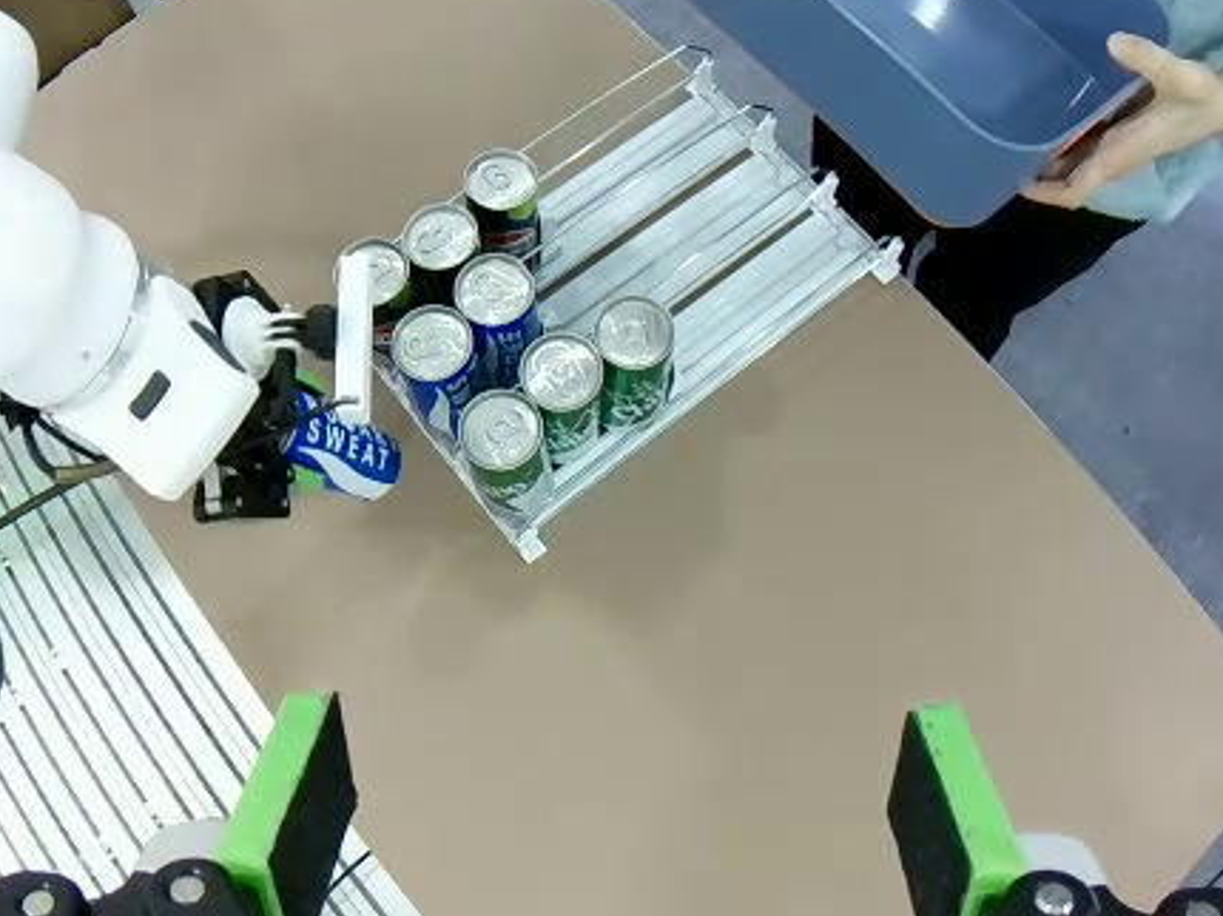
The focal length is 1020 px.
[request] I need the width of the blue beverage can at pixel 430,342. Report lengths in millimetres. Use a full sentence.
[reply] The blue beverage can at pixel 430,342 has a width of 46 mm.
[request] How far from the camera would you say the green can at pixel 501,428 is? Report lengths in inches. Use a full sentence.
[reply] The camera sees the green can at pixel 501,428 at a depth of 24 in.
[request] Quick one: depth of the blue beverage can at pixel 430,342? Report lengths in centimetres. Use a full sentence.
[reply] The range from the camera to the blue beverage can at pixel 430,342 is 63 cm.
